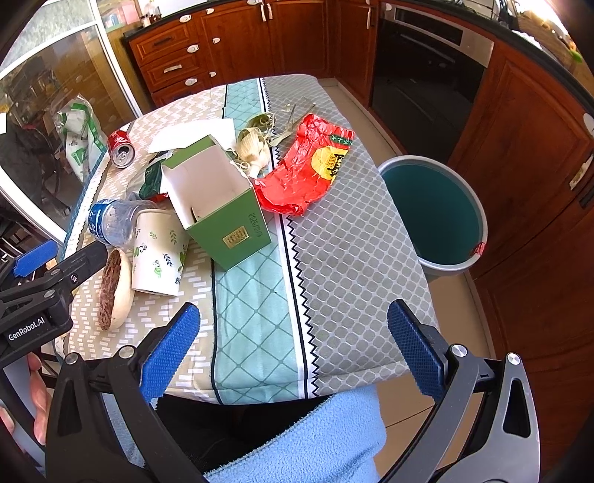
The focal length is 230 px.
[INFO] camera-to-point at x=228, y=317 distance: 210 millimetres
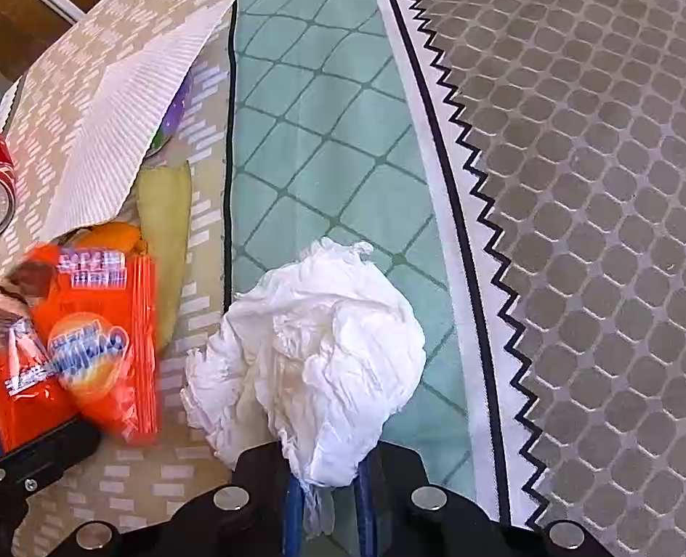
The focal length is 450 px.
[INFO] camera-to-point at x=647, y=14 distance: 121 millimetres
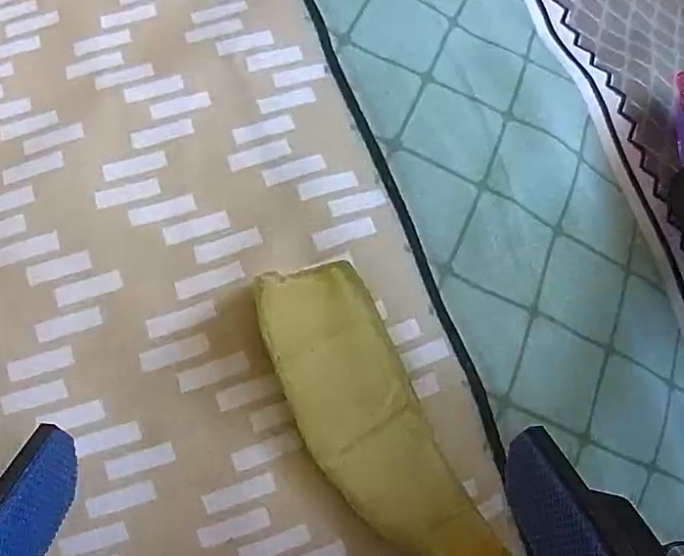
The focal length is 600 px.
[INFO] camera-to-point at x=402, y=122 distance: 150 millimetres
